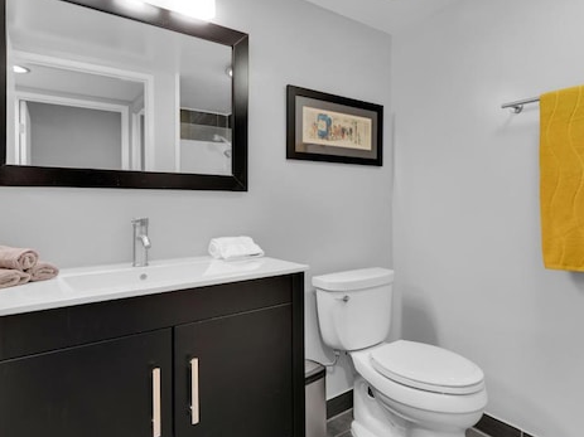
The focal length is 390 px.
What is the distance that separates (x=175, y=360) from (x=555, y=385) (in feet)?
5.16

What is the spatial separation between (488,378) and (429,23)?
1919 mm

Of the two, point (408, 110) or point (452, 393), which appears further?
point (408, 110)

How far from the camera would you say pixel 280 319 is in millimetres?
1421

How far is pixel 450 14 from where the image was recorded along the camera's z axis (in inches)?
78.0

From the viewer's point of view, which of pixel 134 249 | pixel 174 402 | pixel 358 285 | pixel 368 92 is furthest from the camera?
pixel 368 92

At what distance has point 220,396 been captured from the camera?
4.21 ft

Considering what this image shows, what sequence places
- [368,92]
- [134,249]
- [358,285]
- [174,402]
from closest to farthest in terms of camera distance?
1. [174,402]
2. [134,249]
3. [358,285]
4. [368,92]

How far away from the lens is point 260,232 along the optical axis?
1.85 meters

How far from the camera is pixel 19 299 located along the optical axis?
40.4 inches

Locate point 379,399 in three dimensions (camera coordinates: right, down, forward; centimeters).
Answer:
(38, 77, 163)

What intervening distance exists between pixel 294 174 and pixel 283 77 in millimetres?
478

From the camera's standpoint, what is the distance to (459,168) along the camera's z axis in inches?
77.0

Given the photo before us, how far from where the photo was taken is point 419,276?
2.20 m

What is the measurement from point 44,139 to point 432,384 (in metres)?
1.64

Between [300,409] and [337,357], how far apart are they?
64cm

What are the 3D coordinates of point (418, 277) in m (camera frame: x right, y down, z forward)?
(0.74, 0.35, 2.21)

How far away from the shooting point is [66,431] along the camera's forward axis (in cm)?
106

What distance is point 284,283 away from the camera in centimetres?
143

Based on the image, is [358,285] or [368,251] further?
[368,251]

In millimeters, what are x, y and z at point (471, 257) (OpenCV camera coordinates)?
(924, 200, 1920)

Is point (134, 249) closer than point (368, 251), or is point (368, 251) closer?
point (134, 249)

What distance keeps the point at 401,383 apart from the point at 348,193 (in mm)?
1042
